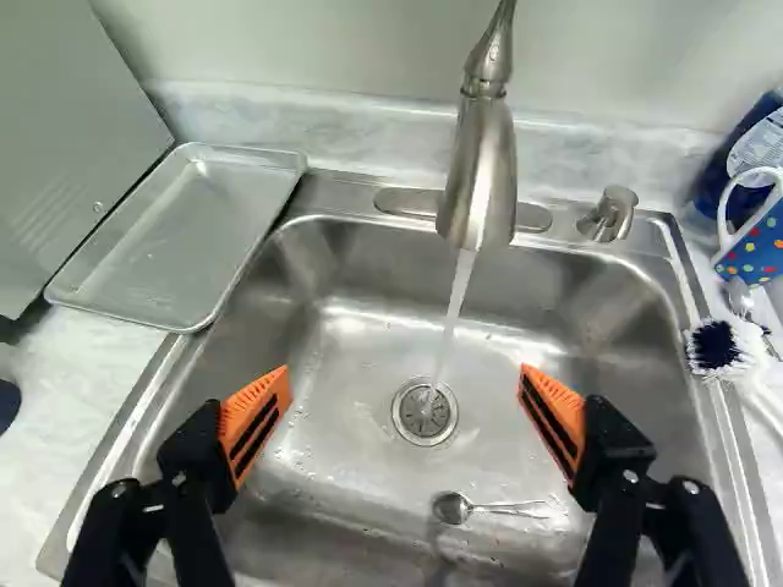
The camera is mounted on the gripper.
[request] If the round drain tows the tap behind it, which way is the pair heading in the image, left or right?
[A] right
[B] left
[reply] B
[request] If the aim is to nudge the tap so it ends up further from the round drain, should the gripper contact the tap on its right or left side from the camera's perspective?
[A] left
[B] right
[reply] A
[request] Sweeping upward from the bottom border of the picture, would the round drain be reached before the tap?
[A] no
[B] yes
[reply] B
